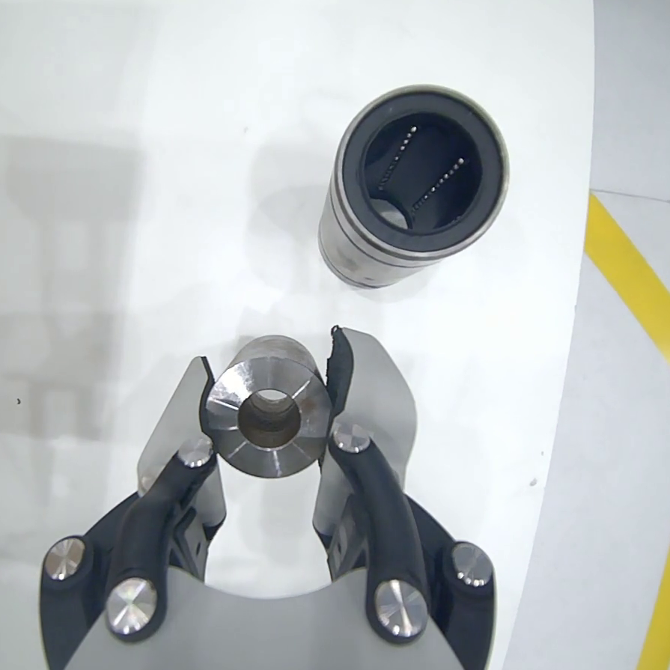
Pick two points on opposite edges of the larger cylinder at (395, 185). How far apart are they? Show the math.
True size ≈ 5.0 cm
Edge pixels: (332, 171), (499, 210)
Apparent size = √((499 - 332)² + (210 - 171)²) = 171 px
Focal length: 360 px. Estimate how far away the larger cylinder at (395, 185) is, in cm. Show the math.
Distance from the camera = focal length × true size / apparent size = 360 × 5.0 / 171 = 10.5 cm
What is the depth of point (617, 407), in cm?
74.2
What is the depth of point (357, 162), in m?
0.103
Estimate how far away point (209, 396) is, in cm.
10.1
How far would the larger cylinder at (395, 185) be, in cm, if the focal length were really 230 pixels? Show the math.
Distance from the camera = focal length × true size / apparent size = 230 × 5.0 / 171 = 6.7 cm
